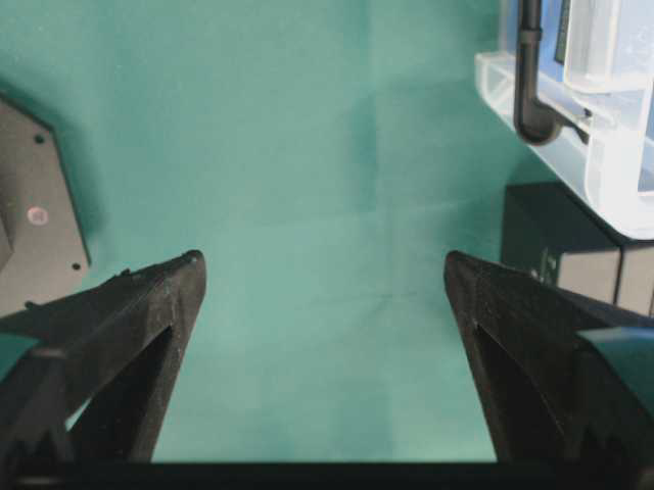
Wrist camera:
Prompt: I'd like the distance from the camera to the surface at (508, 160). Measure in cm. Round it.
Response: 40 centimetres from the camera.

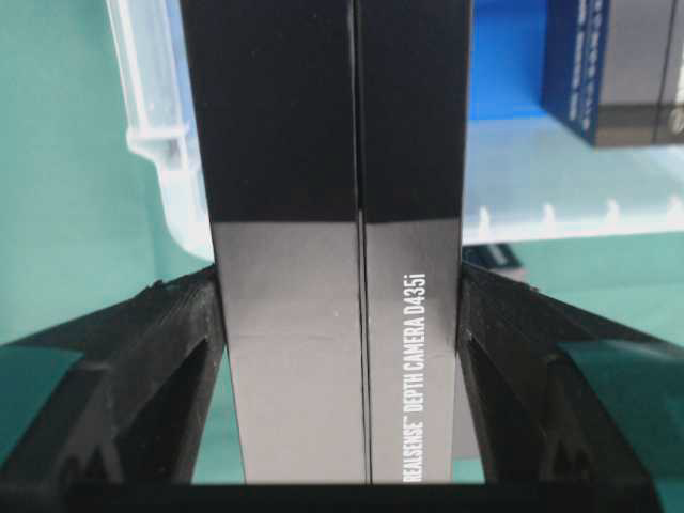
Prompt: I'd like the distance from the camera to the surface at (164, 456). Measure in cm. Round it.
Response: 13 centimetres from the camera.

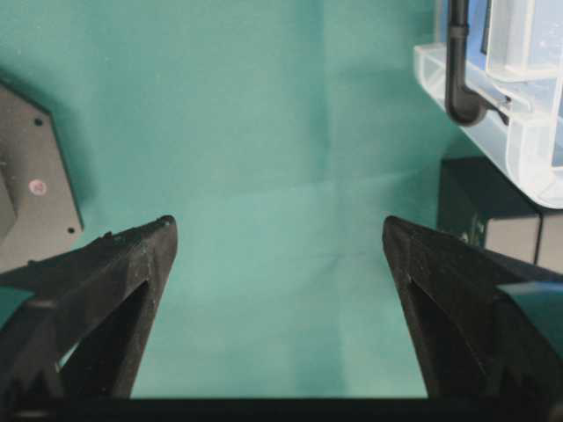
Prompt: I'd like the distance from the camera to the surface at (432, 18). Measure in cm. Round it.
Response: 35 centimetres from the camera.

